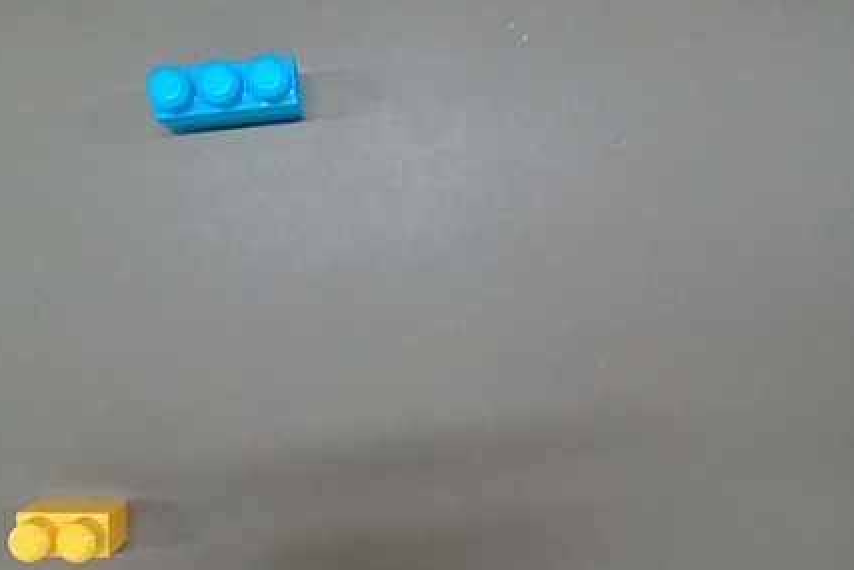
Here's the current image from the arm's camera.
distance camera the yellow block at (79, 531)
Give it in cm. 51 cm
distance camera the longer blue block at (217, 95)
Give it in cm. 49 cm
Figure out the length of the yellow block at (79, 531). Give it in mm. 72 mm
